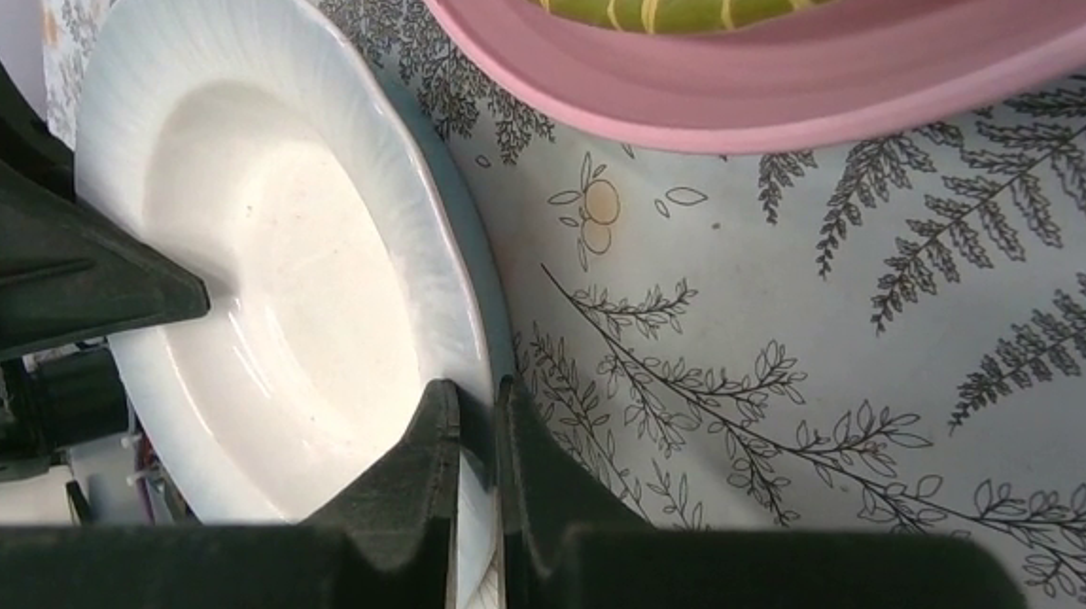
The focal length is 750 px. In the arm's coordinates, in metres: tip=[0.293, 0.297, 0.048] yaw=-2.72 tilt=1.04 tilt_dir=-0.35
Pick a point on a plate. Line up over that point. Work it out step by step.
Plate: at (941, 40)
Spot straight below the gripper: (599, 362)
Error right in the picture ≈ 0.079 m
Error up in the picture ≈ 0.061 m
Picture right, in the arm's axes = (cos(yaw), sin(yaw)) = (cos(-2.72), sin(-2.72)) = (-0.912, -0.409)
Picture up, in the arm's axes = (-sin(yaw), cos(yaw)) = (0.409, -0.912)
Move = error right × picture right + error up × picture up = 0.079 × (-0.912, -0.409) + 0.061 × (0.409, -0.912) = (-0.047, -0.088) m
Target = tip + move = (0.293, 0.297) + (-0.047, -0.088) = (0.246, 0.209) m
Length of the move = √((-0.047)² + (-0.088)²) = 0.100 m
Lined up before the move (within 0.02 m)? 0.100 ≥ 0.02, so no
